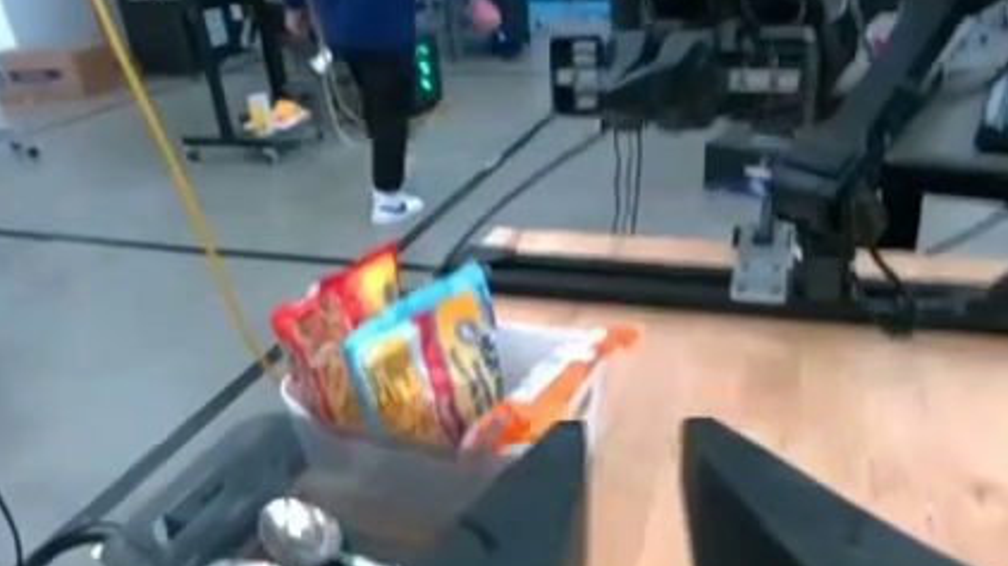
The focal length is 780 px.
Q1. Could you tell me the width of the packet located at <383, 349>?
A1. 4 centimeters

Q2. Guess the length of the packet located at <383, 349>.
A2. 8 centimeters

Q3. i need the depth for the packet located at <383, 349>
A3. 48 centimeters

